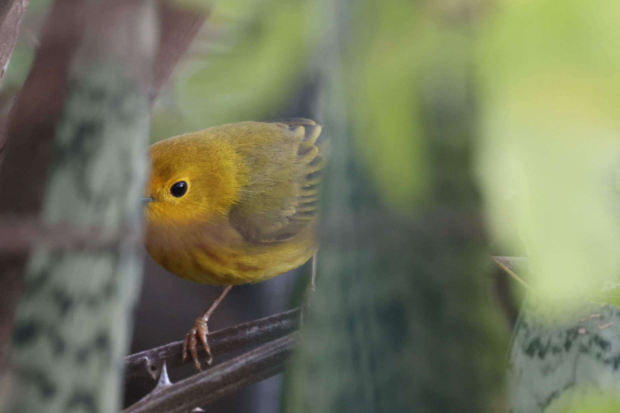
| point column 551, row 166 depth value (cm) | 15 |
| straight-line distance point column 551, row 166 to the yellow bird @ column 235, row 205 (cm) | 13 |
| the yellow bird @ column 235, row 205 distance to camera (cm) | 27 |
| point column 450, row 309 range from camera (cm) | 16 |
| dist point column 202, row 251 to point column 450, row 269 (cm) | 9 |
